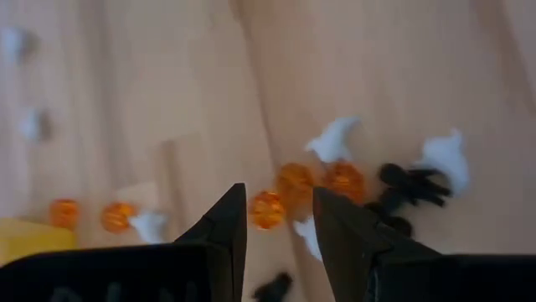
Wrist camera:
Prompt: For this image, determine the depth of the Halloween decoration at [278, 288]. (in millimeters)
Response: I'd say 159 millimetres.

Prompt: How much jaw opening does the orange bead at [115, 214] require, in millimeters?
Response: 21 millimetres wide.

